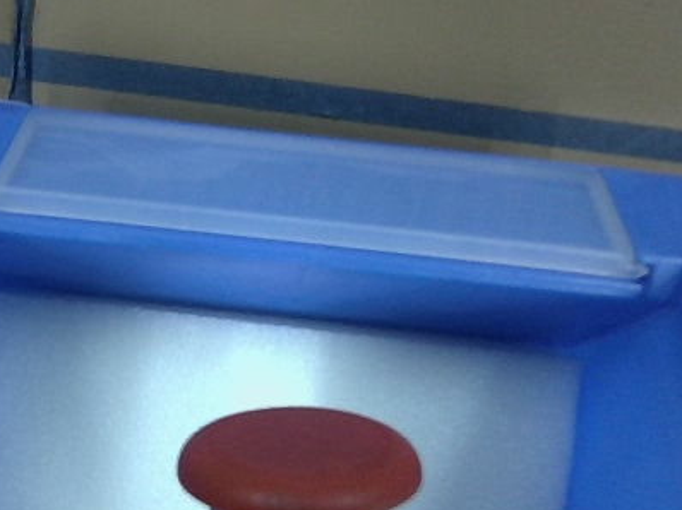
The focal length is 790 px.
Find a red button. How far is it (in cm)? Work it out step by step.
Position in the image: (297, 474)
Edges: (179, 474), (420, 474)
Span in the image = 420 − 179 = 241 px
Real span ≈ 4.0 cm
Depth = focal length × real span / span in the image = 790 × 4.0 / 241 = 13.1 cm
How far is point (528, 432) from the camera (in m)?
0.229
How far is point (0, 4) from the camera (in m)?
0.241
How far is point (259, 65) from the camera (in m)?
0.243
